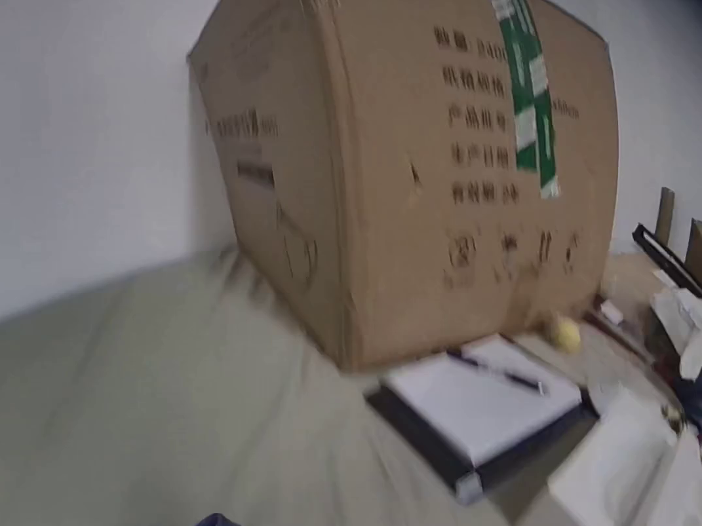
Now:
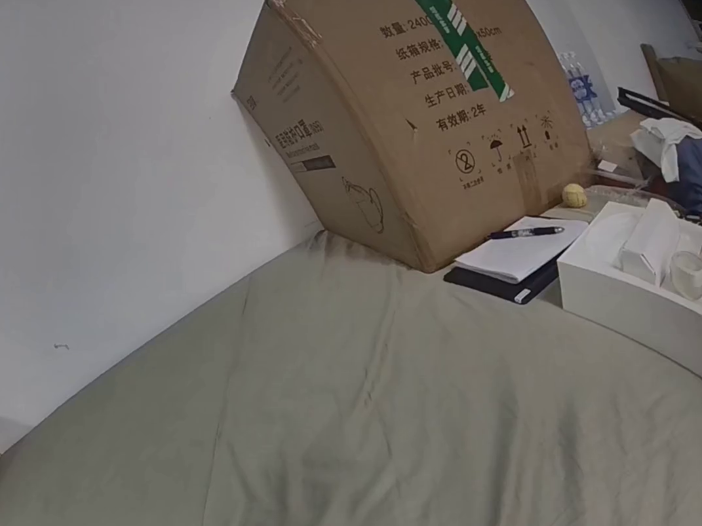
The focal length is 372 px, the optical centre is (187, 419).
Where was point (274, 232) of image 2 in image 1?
[176, 233]
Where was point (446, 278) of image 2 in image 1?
[369, 398]
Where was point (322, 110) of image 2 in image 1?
[288, 104]
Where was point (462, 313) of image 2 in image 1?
[373, 481]
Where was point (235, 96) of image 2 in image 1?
[190, 61]
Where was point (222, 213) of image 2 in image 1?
[122, 193]
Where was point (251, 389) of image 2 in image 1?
[53, 480]
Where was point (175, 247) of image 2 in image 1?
[53, 218]
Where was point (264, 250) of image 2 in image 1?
[157, 250]
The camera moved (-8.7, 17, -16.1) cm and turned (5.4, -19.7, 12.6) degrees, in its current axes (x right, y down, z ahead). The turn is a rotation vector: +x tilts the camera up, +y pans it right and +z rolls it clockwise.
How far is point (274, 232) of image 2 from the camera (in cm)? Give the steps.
Match in image 1: (176, 233)
Lens distortion: too large to triangulate
Estimated depth ≈ 102.7 cm
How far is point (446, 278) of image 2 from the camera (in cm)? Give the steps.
Match in image 1: (369, 398)
Lens distortion: too large to triangulate
Estimated depth ≈ 45.6 cm
